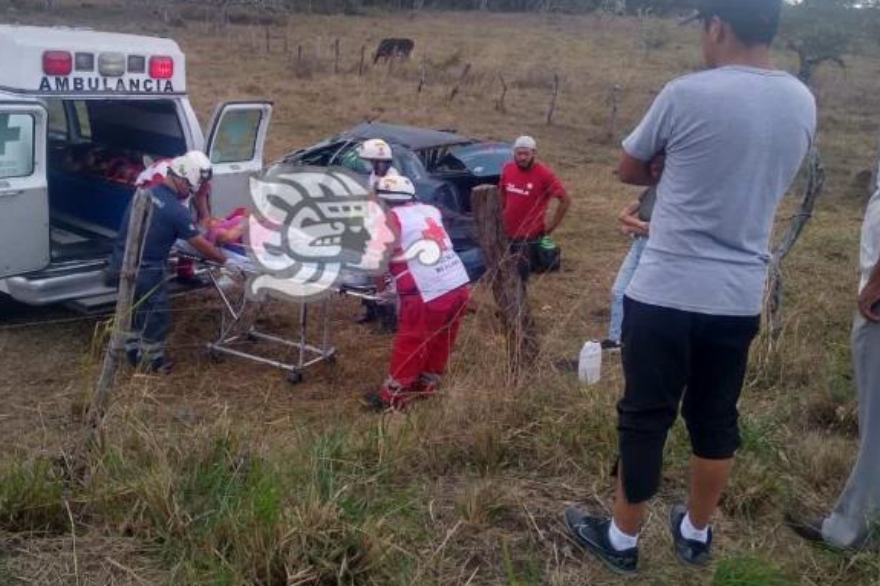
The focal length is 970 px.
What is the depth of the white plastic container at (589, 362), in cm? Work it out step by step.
Endpoints: (592, 340), (588, 385)
Actual size ≈ 23.1 cm
Apparent size = √((592 - 588)² + (385 - 340)²) = 45 px
Depth = focal length · actual size / apparent size = 970 · 23.1 / 45 = 497.9 cm
